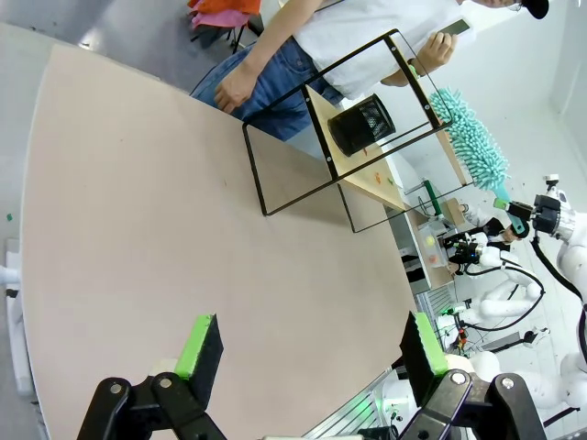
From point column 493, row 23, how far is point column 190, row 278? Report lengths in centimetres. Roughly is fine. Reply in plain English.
Point column 190, row 278 lies at a distance from point column 493, row 23 of about 326 cm.

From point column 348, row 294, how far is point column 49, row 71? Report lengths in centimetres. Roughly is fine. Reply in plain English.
Point column 49, row 71 lies at a distance from point column 348, row 294 of about 77 cm.

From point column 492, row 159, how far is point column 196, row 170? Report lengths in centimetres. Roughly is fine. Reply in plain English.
Point column 196, row 170 lies at a distance from point column 492, row 159 of about 63 cm.

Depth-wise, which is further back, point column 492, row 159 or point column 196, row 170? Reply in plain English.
Of point column 492, row 159 and point column 196, row 170, the more remote from the camera is point column 492, row 159.

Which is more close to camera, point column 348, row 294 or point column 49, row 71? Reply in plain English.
Of point column 49, row 71 and point column 348, row 294, the one nearer the lens is point column 49, row 71.

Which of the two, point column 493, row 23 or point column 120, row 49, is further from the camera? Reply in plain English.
Looking at point column 493, row 23 and point column 120, row 49, the one further back is point column 493, row 23.

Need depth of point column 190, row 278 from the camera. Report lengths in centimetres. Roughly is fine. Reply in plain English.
From the viewpoint of this photo, point column 190, row 278 is 42 cm away.

